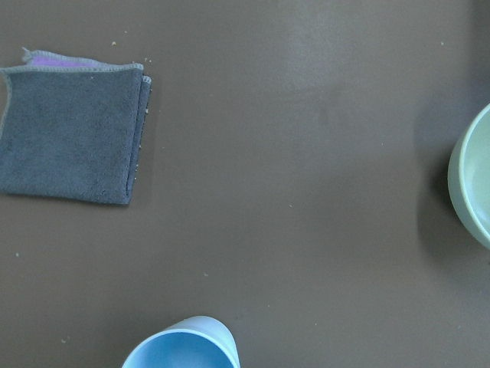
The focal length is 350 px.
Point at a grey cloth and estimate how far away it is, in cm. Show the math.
Location: (73, 119)
Endpoints: (63, 196), (76, 66)
Apparent size = √((76 − 63)² + (196 − 66)²) = 131 px
Actual size ≈ 11.8 cm
Depth = focal length × actual size ÷ apparent size = 350 × 11.8 ÷ 131 = 31.5 cm
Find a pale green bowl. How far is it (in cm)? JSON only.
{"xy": [460, 182], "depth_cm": 24.2}
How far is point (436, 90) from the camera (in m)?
0.312
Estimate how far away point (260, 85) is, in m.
0.320
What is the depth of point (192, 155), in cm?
31.3
